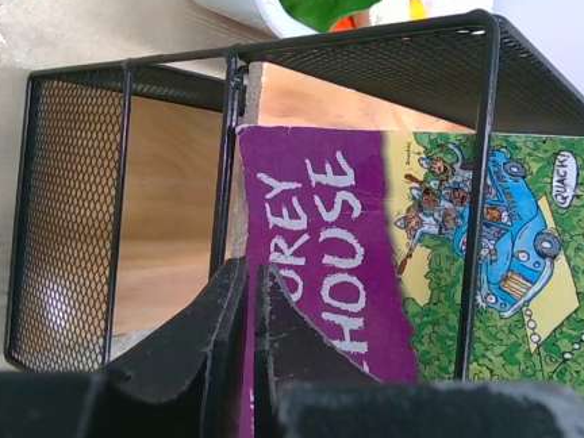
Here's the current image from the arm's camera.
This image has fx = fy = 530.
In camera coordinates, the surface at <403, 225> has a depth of 0.154 metres.
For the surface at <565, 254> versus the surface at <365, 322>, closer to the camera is the surface at <565, 254>.
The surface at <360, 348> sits 0.166 metres from the camera.
